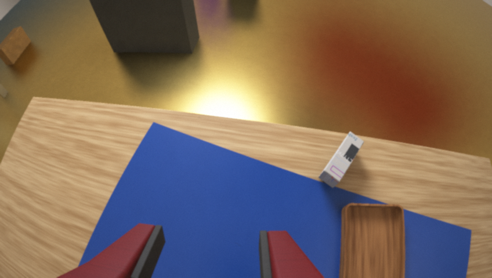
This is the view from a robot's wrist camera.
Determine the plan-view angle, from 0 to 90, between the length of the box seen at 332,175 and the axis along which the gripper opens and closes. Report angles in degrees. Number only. 50
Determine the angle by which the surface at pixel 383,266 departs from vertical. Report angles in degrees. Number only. 90
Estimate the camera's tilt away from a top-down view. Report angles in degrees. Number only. 28
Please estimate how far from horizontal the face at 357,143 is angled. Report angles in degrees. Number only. 0
